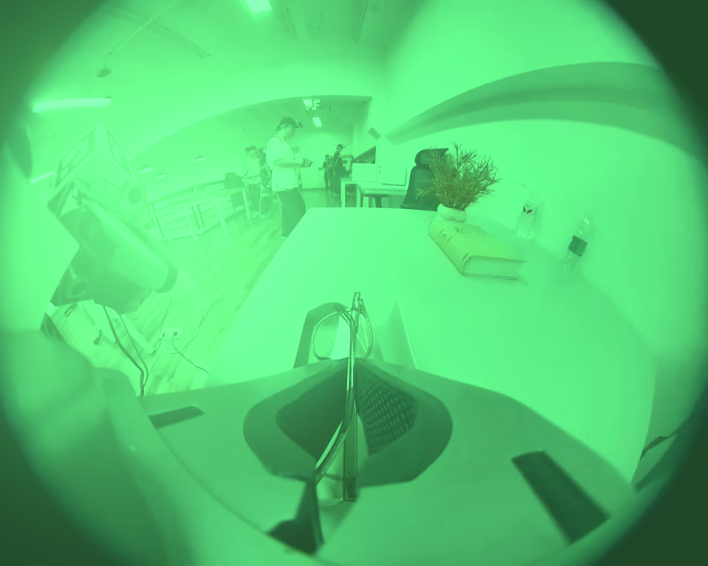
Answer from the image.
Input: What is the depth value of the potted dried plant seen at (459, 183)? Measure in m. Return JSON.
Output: {"estimate_m": 0.38}
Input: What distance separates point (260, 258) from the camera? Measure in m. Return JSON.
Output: {"estimate_m": 1.89}
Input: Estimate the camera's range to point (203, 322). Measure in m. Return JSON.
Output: {"estimate_m": 1.05}
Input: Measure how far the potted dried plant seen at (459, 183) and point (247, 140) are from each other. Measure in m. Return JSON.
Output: {"estimate_m": 5.70}
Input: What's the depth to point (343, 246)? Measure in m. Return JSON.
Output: {"estimate_m": 0.37}
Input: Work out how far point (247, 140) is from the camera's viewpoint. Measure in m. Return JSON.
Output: {"estimate_m": 3.34}
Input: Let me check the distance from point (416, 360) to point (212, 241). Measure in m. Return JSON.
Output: {"estimate_m": 3.44}
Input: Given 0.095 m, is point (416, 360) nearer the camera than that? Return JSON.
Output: {"estimate": false}
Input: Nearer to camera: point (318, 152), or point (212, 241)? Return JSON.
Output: {"estimate": "point (212, 241)"}
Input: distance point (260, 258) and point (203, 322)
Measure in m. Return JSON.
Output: {"estimate_m": 1.05}
